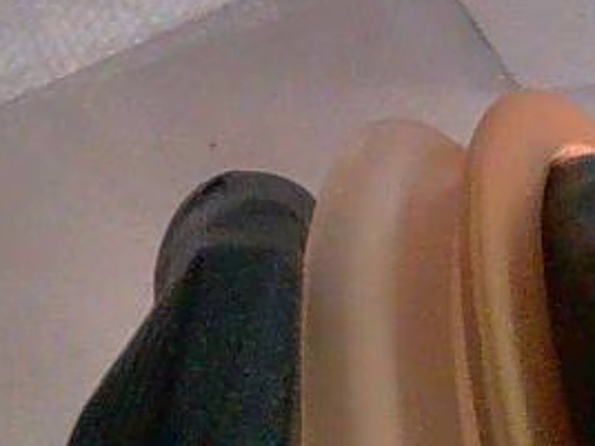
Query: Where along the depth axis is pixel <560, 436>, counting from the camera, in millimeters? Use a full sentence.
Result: From the lens, pixel <560, 436> is about 68 mm away.
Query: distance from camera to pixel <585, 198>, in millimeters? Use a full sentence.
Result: Seen from the camera, pixel <585, 198> lies at a depth of 79 mm.
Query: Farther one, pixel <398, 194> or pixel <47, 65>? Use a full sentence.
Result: As for pixel <398, 194> and pixel <47, 65>, the farther away is pixel <47, 65>.
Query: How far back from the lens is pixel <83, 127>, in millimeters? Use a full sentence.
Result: The estimated depth of pixel <83, 127> from the camera is 620 mm.
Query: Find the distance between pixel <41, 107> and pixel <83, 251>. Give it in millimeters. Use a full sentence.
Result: The real-world distance between pixel <41, 107> and pixel <83, 251> is approximately 103 mm.
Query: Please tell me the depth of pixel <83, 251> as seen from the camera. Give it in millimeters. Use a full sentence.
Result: From the viewpoint of this photo, pixel <83, 251> is 632 mm away.
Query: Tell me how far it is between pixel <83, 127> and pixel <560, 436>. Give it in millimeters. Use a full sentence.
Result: Going straight from pixel <83, 127> to pixel <560, 436> covers 582 mm.
